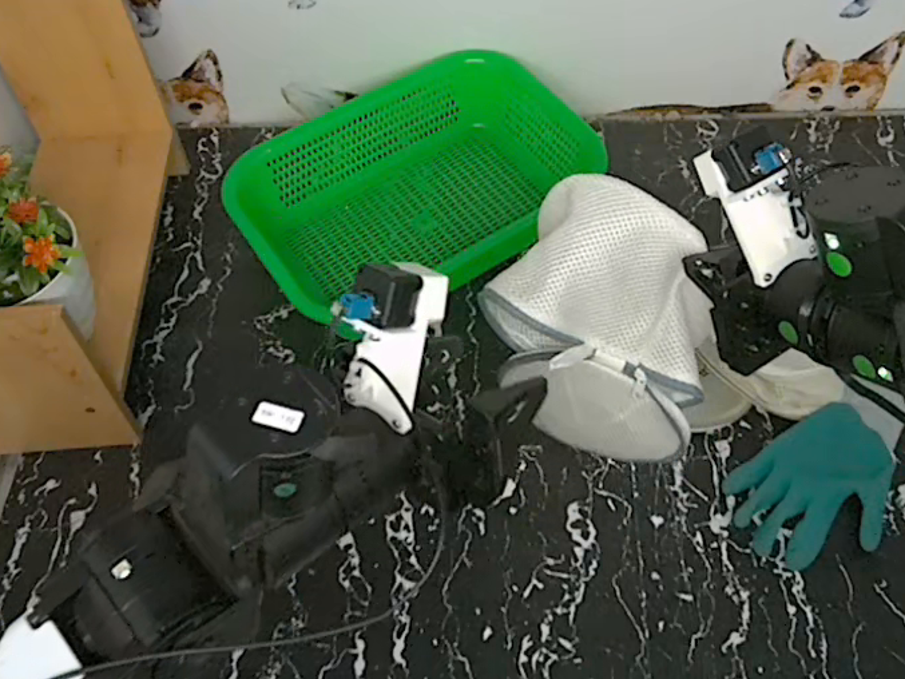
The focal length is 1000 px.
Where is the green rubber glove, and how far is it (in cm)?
(832, 453), 94.5 cm
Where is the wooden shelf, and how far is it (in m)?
(50, 372), 0.857 m
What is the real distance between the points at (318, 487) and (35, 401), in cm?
52.4
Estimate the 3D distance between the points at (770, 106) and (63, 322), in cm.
86.8
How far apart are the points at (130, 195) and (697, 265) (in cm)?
67.7
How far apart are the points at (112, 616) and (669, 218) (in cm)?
42.1
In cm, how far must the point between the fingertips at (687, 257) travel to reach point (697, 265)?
2.5
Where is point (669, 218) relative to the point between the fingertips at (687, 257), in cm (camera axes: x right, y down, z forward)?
-1.6, -2.8, -1.6
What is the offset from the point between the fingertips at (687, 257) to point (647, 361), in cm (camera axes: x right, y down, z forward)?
-2.7, 7.8, 1.7
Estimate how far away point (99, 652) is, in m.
0.46
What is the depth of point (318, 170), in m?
1.13
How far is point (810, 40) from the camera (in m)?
1.20
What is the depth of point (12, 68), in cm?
106.2
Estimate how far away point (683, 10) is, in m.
1.16
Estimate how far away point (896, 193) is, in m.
0.52
